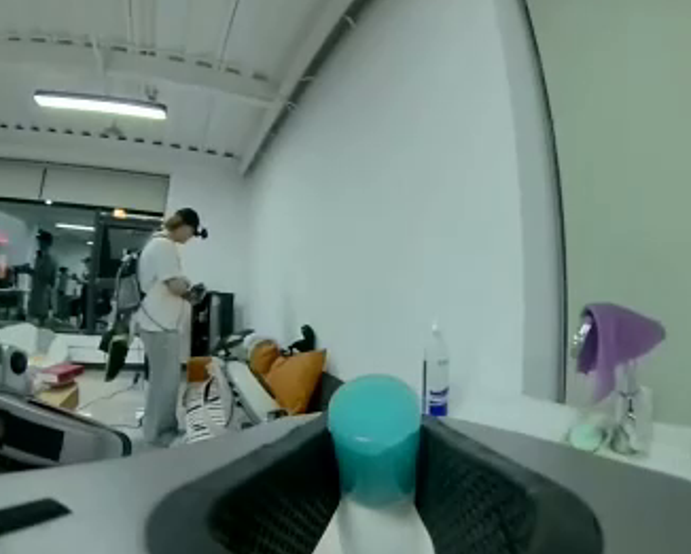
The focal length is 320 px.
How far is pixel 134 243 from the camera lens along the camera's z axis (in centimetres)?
367.6

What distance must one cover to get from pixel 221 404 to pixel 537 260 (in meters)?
1.23

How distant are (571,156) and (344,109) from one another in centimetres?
132.3

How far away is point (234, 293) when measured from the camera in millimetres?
4002

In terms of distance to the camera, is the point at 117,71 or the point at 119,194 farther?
the point at 119,194

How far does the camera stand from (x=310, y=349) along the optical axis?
1824mm

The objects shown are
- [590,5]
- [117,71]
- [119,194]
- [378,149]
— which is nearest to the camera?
[590,5]

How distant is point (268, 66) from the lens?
2347 millimetres

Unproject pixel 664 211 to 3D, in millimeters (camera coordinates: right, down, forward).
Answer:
(712, -144, 507)

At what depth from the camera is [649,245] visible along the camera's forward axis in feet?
1.77

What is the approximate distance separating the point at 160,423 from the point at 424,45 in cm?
237.4

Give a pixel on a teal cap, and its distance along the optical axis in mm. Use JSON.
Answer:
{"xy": [374, 438], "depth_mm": 82}

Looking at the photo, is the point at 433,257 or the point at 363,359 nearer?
the point at 433,257

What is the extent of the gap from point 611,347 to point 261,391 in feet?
4.02

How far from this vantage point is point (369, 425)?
8.4cm

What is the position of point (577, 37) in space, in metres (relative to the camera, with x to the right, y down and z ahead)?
(0.669, -0.713, 0.656)

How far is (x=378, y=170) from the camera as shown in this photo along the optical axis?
131.6 cm

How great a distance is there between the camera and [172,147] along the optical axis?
12.370 feet
